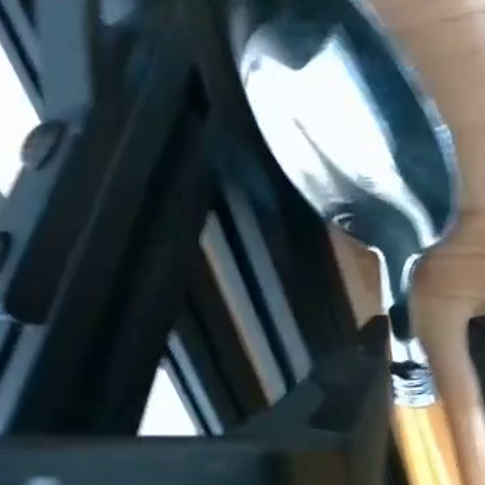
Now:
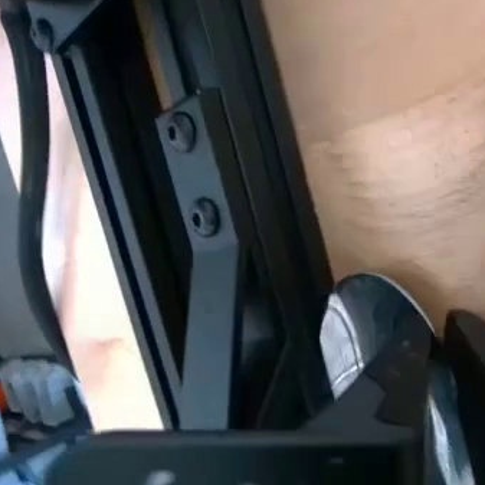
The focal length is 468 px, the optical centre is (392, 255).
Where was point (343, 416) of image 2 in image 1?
on the gripper
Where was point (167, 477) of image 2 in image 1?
on the gripper
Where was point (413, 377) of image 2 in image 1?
on the gripper
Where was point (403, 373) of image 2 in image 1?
on the gripper
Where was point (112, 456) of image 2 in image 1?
on the gripper
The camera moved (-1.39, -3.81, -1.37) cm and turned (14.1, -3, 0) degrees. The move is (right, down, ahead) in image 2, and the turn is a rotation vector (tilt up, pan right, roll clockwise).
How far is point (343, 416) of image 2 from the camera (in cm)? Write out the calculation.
In image 1: it moves with the camera, so can't triangulate
Estimated depth ≈ 6.0 cm
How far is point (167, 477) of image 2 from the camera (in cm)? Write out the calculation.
In image 1: it moves with the camera, so can't triangulate
Estimated depth ≈ 3.6 cm
